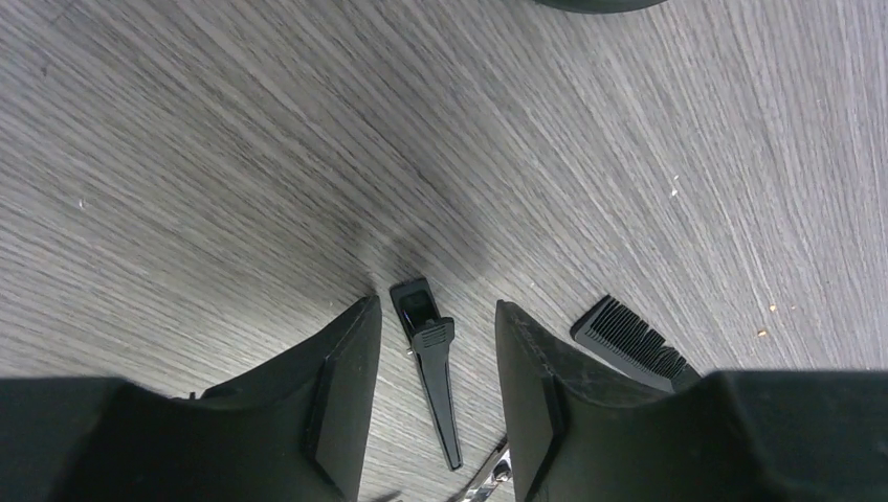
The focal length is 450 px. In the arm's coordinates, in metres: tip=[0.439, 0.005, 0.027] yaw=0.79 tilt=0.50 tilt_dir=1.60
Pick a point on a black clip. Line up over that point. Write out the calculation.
Black clip: pixel (426, 326)
Where the gripper would land: (427, 296)
Gap right in the picture ≈ -0.001 m
Gap up in the picture ≈ -0.011 m
Picture right, in the arm's axes = (cos(yaw), sin(yaw)) = (cos(0.79), sin(0.79)) = (0.704, 0.710)
Picture up, in the arm's axes = (-sin(yaw), cos(yaw)) = (-0.710, 0.704)
Move = gap right * picture right + gap up * picture up = -0.001 * (0.704, 0.710) + (-0.011) * (-0.710, 0.704) = (0.007, -0.008) m
Target = tip + move = (0.439, 0.005) + (0.007, -0.008) = (0.446, -0.003) m
Length of the move = sqrt(0.007^2 + (-0.008)^2) = 0.011 m
Lined up before moving (within 0.02 m)? 0.011 < 0.02, so yes
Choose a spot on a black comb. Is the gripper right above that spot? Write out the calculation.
Black comb: pixel (612, 332)
Where the gripper would land: (427, 296)
Gap right in the picture ≈ 0.085 m
Gap up in the picture ≈ -0.040 m
Picture right, in the arm's axes = (cos(yaw), sin(yaw)) = (cos(0.79), sin(0.79)) = (0.704, 0.710)
Picture up, in the arm's axes = (-sin(yaw), cos(yaw)) = (-0.710, 0.704)
Move = gap right * picture right + gap up * picture up = 0.085 * (0.704, 0.710) + (-0.040) * (-0.710, 0.704) = (0.088, 0.032) m
Target = tip + move = (0.439, 0.005) + (0.088, 0.032) = (0.527, 0.037) m
Length of the move = sqrt(0.088^2 + 0.032^2) = 0.094 m
Lined up (within 0.02 m)? 0.094 >= 0.02, so no
